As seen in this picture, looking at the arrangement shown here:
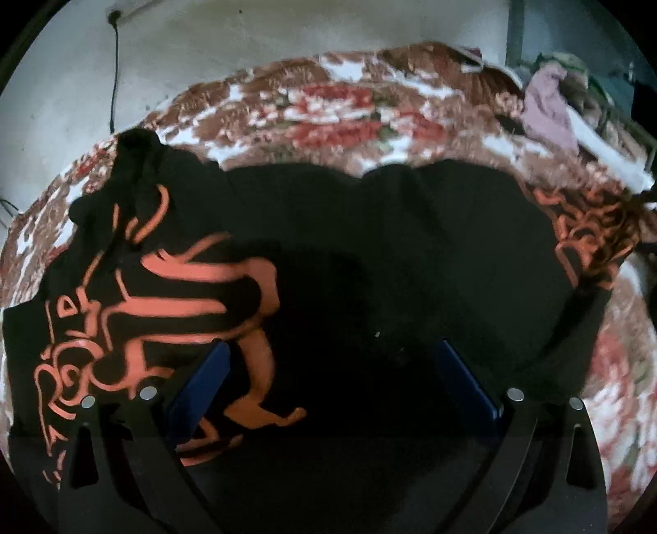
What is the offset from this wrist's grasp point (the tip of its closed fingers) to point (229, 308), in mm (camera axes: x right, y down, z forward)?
(-61, -12, 10)

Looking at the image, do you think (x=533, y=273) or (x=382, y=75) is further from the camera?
(x=382, y=75)

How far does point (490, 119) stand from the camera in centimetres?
39.3

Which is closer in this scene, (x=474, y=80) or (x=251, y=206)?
(x=251, y=206)

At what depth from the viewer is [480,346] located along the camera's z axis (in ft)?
0.427

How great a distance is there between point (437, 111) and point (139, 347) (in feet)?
1.853

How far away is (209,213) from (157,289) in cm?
7.4

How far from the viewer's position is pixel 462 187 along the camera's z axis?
0.208 meters

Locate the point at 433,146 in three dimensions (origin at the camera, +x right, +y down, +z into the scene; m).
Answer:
(0.143, -0.177, 0.306)

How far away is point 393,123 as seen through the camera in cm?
35.7

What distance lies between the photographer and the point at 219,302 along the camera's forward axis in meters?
0.142

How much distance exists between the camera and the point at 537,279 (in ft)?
0.506

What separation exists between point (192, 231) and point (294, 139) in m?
0.247

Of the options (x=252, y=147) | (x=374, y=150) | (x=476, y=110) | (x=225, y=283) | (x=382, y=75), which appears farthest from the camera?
(x=382, y=75)

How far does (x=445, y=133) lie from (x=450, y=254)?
28.8 centimetres

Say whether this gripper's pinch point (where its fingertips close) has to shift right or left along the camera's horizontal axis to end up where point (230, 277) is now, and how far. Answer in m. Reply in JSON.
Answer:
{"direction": "left", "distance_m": 0.064}

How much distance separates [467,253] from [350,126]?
0.294 meters

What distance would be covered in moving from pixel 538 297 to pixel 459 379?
124 millimetres

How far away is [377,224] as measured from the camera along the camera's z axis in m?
0.180

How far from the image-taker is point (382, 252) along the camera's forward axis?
0.164 metres

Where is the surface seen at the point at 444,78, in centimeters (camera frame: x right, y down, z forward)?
(30.2, -51.9, 48.1)

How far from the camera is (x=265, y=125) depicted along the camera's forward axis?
0.385 meters

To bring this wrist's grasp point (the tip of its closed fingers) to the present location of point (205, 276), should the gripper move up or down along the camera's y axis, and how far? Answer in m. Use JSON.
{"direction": "up", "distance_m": 0.031}

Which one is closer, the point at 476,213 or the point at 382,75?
the point at 476,213

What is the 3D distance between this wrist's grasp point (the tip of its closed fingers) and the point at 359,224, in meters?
0.087

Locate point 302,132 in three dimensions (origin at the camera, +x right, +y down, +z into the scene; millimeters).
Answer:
(-48, -220, 356)

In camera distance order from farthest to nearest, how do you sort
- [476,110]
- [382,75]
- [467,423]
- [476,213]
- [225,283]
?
[382,75]
[476,110]
[476,213]
[225,283]
[467,423]
